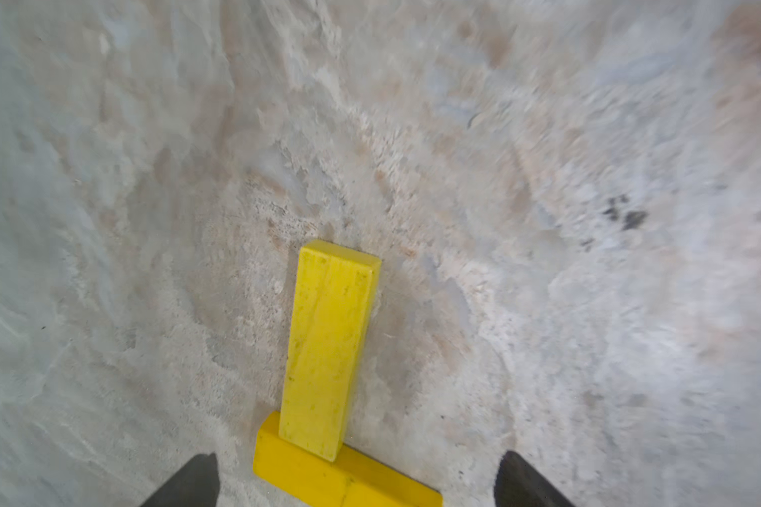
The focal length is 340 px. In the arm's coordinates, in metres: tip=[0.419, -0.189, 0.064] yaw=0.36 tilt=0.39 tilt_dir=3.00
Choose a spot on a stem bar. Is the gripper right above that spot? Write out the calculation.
Stem bar: at (329, 346)
Going straight down, the gripper lands at: (394, 375)
Error right in the picture ≈ -0.022 m
Error up in the picture ≈ 0.016 m
Picture right, in the arm's axes = (cos(yaw), sin(yaw)) = (cos(0.36), sin(0.36)) = (0.936, 0.352)
Picture up, in the arm's axes = (-sin(yaw), cos(yaw)) = (-0.352, 0.936)
Move = error right * picture right + error up * picture up = -0.022 * (0.936, 0.352) + 0.016 * (-0.352, 0.936) = (-0.026, 0.007) m
Goal = tip + move = (0.419, -0.189) + (-0.026, 0.007) = (0.393, -0.182) m
Length of the move = sqrt((-0.026)^2 + 0.007^2) = 0.027 m
Lined up (within 0.02 m)? 0.027 >= 0.02, so no
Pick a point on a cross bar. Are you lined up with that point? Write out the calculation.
Cross bar: at (347, 497)
Going straight down, the gripper lands at: (394, 375)
Error right in the picture ≈ -0.017 m
Error up in the picture ≈ -0.051 m
Picture right, in the arm's axes = (cos(yaw), sin(yaw)) = (cos(0.36), sin(0.36)) = (0.936, 0.352)
Picture up, in the arm's axes = (-sin(yaw), cos(yaw)) = (-0.352, 0.936)
Move = error right * picture right + error up * picture up = -0.017 * (0.936, 0.352) + (-0.051) * (-0.352, 0.936) = (0.002, -0.054) m
Goal = tip + move = (0.419, -0.189) + (0.002, -0.054) = (0.421, -0.243) m
Length of the move = sqrt(0.002^2 + (-0.054)^2) = 0.054 m
Lined up (within 0.02 m)? 0.054 >= 0.02, so no
